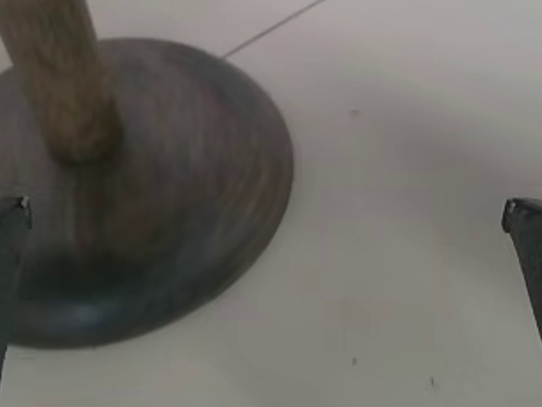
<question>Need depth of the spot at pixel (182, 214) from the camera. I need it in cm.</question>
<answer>23.6cm.</answer>
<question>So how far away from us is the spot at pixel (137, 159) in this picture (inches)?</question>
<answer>9.9in.</answer>
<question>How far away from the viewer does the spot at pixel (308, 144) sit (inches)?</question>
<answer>10.7in.</answer>
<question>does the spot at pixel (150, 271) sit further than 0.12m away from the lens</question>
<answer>Yes.</answer>
